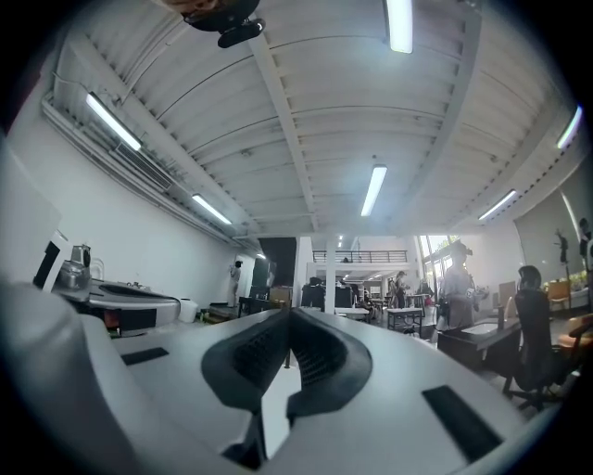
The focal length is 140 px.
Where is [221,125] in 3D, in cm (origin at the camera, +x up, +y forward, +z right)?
(139.8, 131.7, -88.1)

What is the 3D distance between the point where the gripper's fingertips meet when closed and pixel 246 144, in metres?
2.093

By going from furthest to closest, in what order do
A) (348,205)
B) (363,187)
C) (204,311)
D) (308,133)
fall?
(204,311) → (348,205) → (363,187) → (308,133)

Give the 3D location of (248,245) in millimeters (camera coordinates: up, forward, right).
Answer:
(-193, 4932, -1640)

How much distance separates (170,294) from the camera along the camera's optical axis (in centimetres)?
255.5

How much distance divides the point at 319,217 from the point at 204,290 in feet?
12.487

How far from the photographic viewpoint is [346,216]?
3.110 m

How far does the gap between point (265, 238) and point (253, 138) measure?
130.19 inches

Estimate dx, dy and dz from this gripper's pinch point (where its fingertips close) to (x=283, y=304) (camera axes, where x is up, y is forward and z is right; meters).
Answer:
(-1.413, 2.898, -0.242)

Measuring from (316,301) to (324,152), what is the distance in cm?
292.5

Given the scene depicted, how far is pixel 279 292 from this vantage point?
3.294 metres

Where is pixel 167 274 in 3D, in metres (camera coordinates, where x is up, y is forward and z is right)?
(-0.789, 2.539, -2.936)

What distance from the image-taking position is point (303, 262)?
13.696ft

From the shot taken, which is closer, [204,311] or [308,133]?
[308,133]

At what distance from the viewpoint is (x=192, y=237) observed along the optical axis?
329.6 cm

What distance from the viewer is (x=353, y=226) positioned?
3.457 metres

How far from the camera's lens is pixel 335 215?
3.120m

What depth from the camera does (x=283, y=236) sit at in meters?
3.904

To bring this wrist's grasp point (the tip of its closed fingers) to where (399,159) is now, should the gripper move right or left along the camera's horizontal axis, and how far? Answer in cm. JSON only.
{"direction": "right", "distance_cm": 148.7}

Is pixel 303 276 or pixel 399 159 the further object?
pixel 303 276

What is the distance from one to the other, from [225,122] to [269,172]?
95.1cm

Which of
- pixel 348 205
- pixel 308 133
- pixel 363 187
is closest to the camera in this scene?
pixel 308 133

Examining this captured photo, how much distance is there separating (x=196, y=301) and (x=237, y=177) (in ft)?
11.272

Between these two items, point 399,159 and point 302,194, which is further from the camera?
point 302,194

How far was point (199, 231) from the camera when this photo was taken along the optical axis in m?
3.541

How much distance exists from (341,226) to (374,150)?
7.191 ft

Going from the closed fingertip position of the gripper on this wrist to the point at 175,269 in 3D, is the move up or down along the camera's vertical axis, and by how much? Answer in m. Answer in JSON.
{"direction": "down", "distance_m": 0.659}
